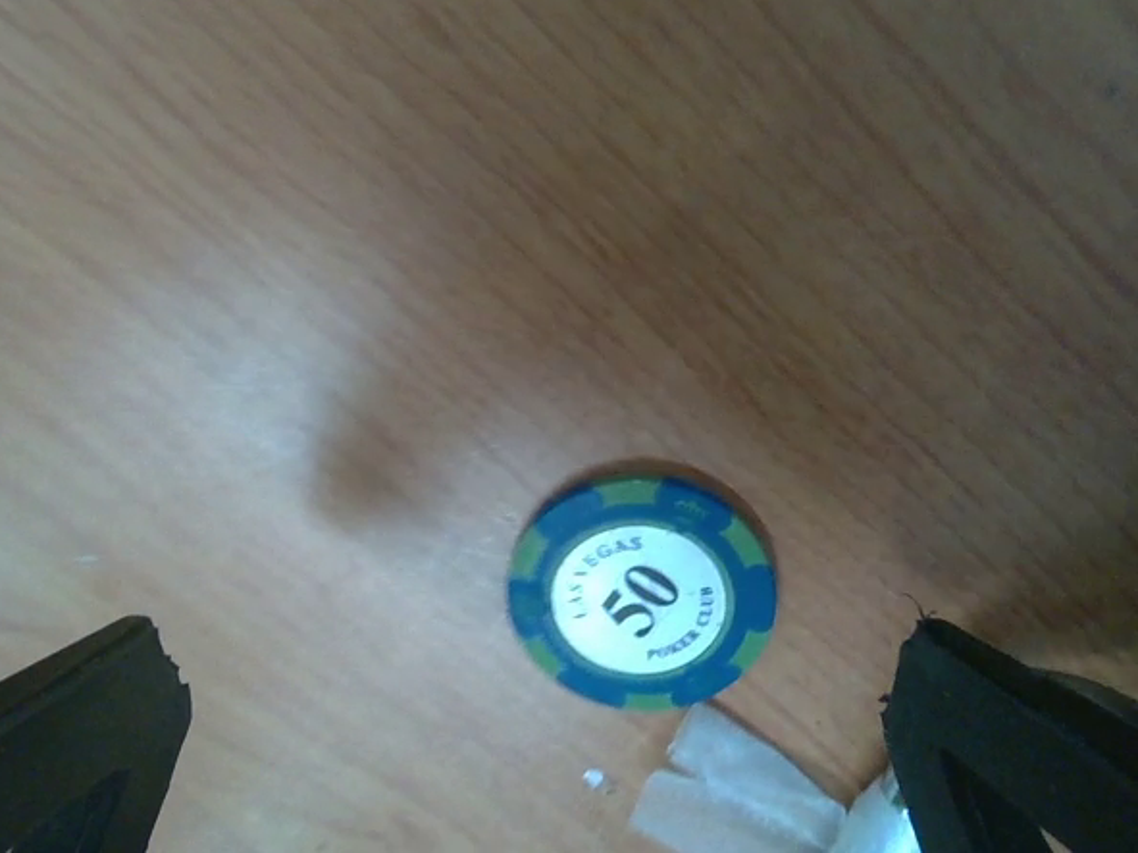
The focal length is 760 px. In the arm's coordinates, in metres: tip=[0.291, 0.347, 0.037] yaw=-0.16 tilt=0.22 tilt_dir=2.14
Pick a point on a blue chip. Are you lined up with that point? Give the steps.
Blue chip: at (644, 594)
Where the gripper would land: (551, 577)
Error right in the picture: about 0.014 m
Error up in the picture: about -0.002 m
Picture right, in the arm's axes = (cos(yaw), sin(yaw)) = (cos(-0.16), sin(-0.16)) = (0.987, -0.159)
Picture up, in the arm's axes = (-sin(yaw), cos(yaw)) = (0.159, 0.987)
Move = error right * picture right + error up * picture up = 0.014 * (0.987, -0.159) + (-0.002) * (0.159, 0.987) = (0.013, -0.004) m
New position = tip + move = (0.291, 0.347) + (0.013, -0.004) = (0.304, 0.343) m
Length of the move = sqrt(0.013^2 + (-0.004)^2) = 0.014 m
Lined up (within 0.02 m)? 0.014 < 0.02, so yes
